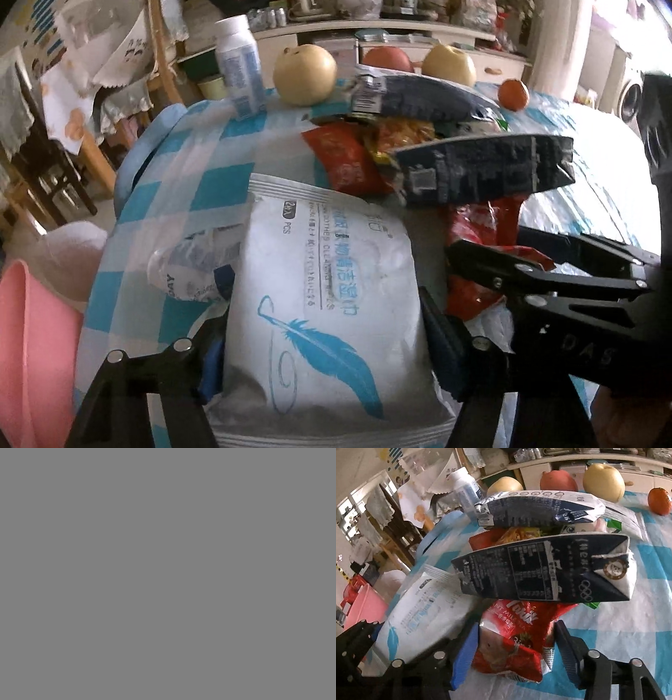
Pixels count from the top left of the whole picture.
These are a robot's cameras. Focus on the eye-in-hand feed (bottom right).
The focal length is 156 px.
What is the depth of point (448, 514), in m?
0.424
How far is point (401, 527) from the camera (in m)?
1.048
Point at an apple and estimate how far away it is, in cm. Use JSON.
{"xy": [557, 481], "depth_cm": 22.2}
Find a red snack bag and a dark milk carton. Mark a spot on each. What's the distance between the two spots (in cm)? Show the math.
Red snack bag: at (515, 640), depth ≈ 10.5 cm
Dark milk carton: at (543, 569), depth ≈ 8.3 cm
Difference in the image plane ≈ 5.0 cm
Depth difference = 10.5 - 8.3 = 2.2 cm
Distance = sqrt(difference in the image plane^2 + depth difference^2) = sqrt(5.0^2 + 2.2^2) = 5.5 cm
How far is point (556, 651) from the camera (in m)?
0.113
